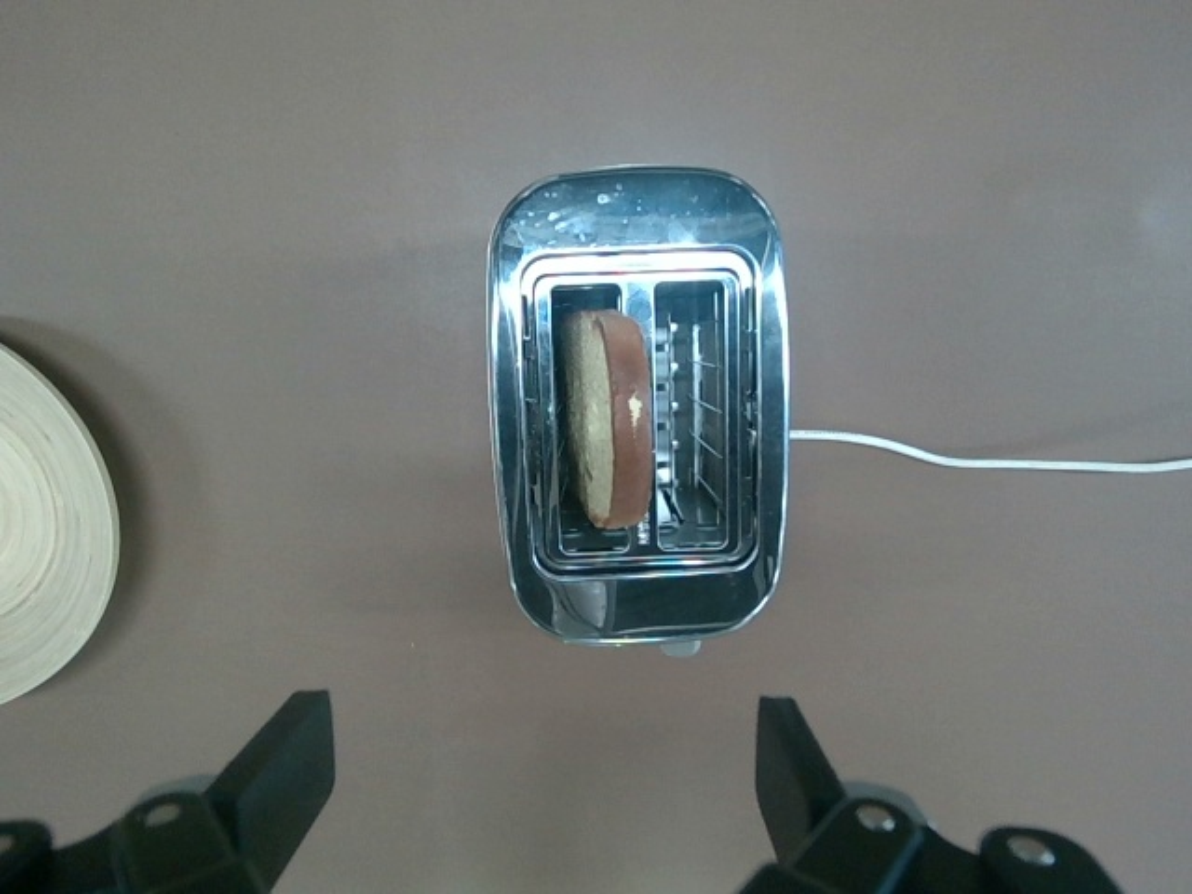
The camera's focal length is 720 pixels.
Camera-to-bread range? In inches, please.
~12.9 inches
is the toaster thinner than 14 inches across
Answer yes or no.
Yes
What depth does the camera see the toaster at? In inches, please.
~14.0 inches
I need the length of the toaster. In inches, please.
~9.7 inches
